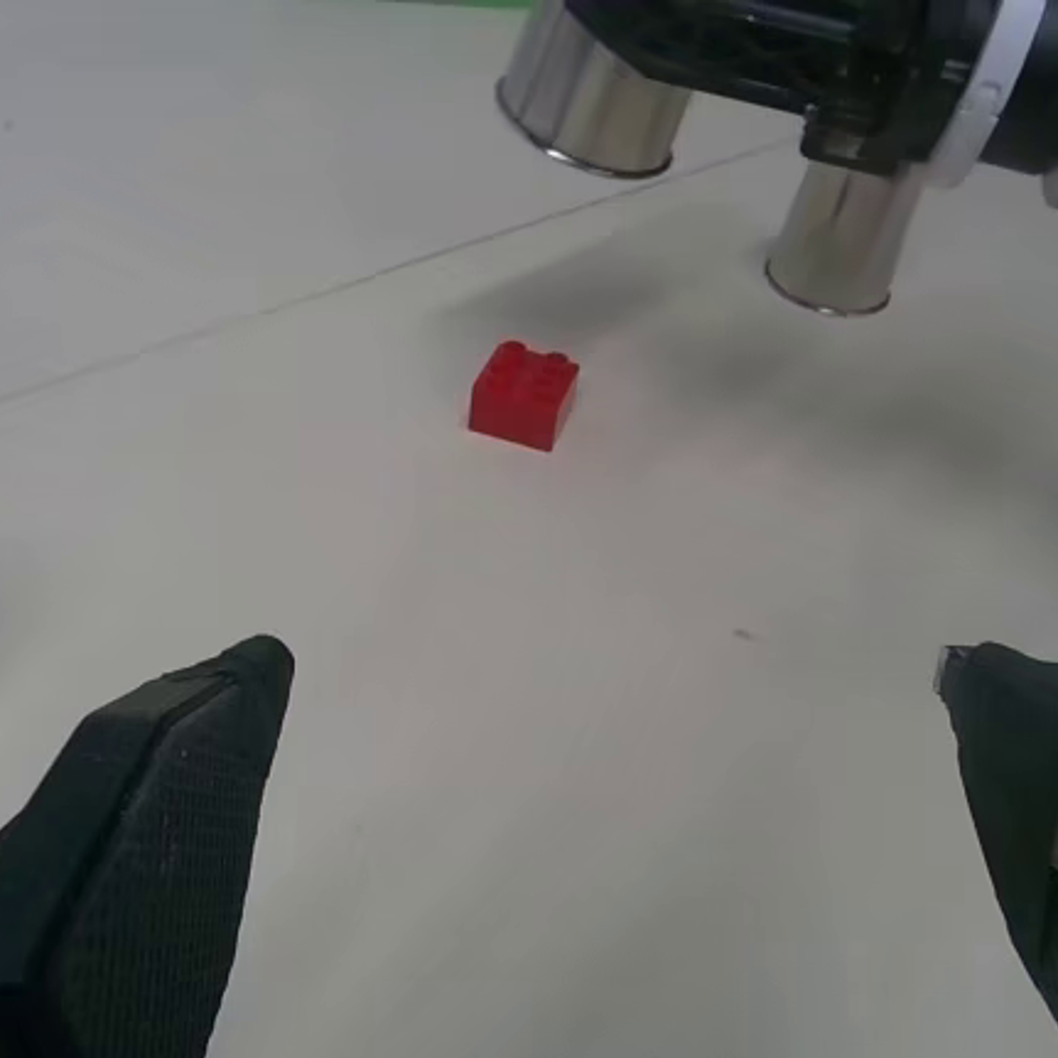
### What's the grasp width for the red block at x=521, y=393?
approximately 3.4 cm

### What's the distance to the red block at x=521, y=393 from the camera position?
approximately 32.9 cm

